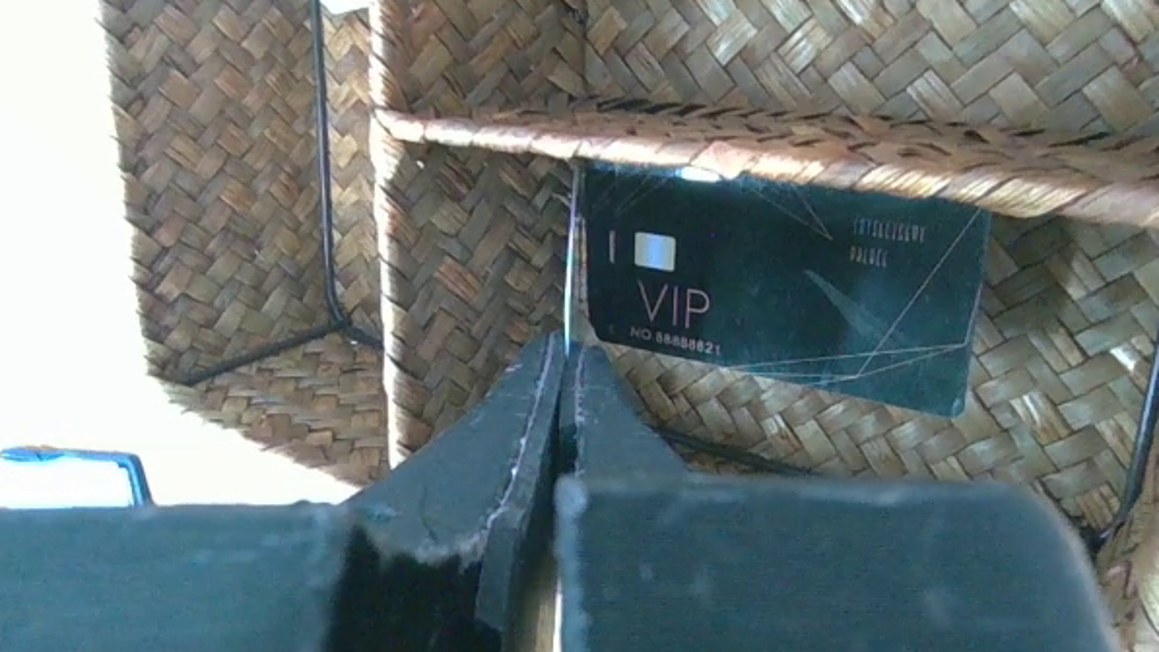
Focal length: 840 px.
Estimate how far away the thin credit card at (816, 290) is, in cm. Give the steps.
True span ≈ 9.1 cm
Edges: (587, 258), (973, 312)
Span in pixels = √((973 - 587)² + (312 - 258)²) = 390 px
Depth = focal length × true span / span in pixels = 840 × 9.1 / 390 = 19.6 cm
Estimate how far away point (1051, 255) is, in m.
0.184
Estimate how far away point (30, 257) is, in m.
0.442
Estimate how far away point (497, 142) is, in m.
0.159
